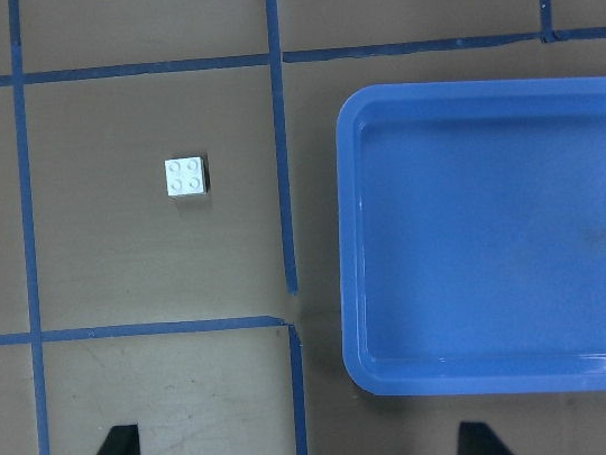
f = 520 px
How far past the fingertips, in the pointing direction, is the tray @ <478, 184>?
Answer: Around 31.9 centimetres forward.
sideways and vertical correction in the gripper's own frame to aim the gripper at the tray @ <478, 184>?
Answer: Move the gripper 18.4 centimetres right and 7.6 centimetres up.
